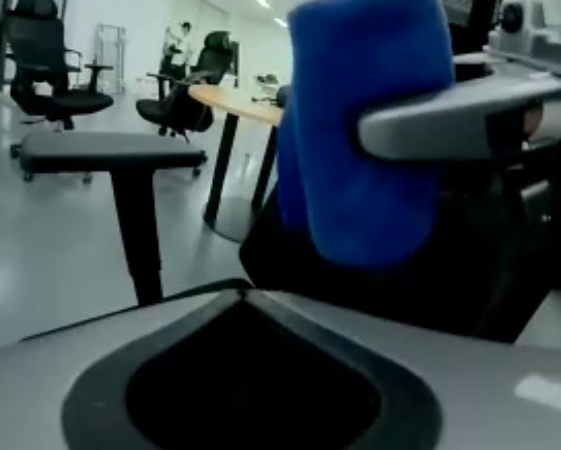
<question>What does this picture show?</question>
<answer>It shows a bright room with black office chairs, a round wooden-topped table, a soft blue item near a grey armrest, and a person in the background.</answer>
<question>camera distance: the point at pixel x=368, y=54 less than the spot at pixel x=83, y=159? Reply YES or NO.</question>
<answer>YES</answer>
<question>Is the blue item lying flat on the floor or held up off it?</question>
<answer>It is held up off the floor, next to a grey armrest.</answer>
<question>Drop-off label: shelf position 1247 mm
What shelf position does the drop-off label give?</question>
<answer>1247 mm</answer>
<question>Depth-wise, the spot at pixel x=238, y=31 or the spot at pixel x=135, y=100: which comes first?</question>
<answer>the spot at pixel x=135, y=100</answer>
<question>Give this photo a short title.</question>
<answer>Blue fabric item by an office chair</answer>
